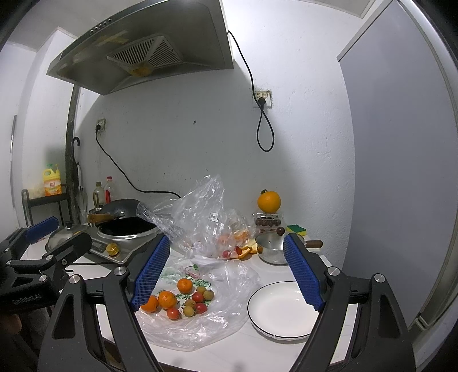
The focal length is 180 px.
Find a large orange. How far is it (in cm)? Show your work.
Location: (269, 201)
Endpoints: (258, 196), (280, 207)
Size in the image = sqrt((280 - 258)^2 + (207 - 196)^2) = 25 px
Actual size: about 9.6 cm
Depth = focal length * actual size / size in the image = 180 * 9.6 / 25 = 69.1 cm
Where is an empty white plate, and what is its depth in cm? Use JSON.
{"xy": [283, 308], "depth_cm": 30.2}
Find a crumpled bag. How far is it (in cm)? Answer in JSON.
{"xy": [200, 217], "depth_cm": 56.4}
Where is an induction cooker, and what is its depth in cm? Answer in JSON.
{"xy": [125, 229], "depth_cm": 56.7}
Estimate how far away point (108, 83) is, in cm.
76.2
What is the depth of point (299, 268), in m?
0.09
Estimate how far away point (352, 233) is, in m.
0.56
